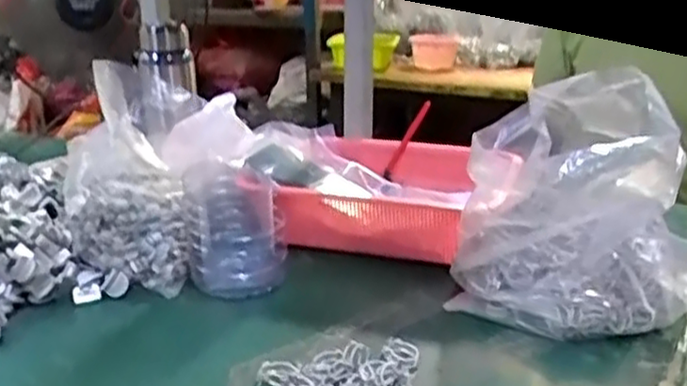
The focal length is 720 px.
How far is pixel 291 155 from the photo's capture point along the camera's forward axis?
82.0cm

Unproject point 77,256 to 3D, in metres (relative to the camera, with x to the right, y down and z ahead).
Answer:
(-0.274, 0.066, 0.738)

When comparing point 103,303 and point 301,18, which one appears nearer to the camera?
point 103,303

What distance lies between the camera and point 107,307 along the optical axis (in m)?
0.68

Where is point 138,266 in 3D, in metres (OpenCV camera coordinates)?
(-0.202, 0.073, 0.707)

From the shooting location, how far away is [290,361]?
0.57m

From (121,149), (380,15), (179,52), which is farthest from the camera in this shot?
(380,15)

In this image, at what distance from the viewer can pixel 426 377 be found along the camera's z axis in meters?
0.56

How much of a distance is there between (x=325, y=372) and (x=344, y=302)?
0.539 ft

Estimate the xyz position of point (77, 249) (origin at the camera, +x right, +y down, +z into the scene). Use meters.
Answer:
(-0.274, 0.058, 0.737)

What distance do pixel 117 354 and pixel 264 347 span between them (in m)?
0.13

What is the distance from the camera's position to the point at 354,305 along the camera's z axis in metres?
0.70

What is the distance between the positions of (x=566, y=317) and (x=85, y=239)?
0.46 metres

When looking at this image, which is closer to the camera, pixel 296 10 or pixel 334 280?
pixel 334 280

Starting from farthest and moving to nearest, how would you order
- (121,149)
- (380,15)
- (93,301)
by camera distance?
(380,15), (121,149), (93,301)

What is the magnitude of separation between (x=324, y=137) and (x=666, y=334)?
18.02 inches

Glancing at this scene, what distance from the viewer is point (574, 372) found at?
57.1 centimetres

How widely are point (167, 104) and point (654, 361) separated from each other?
640 millimetres

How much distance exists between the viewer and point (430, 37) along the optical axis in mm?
1628

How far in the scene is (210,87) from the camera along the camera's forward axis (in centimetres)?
202.3

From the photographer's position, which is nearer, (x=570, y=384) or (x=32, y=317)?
(x=570, y=384)

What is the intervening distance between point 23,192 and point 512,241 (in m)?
0.52

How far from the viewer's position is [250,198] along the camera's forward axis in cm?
73.1
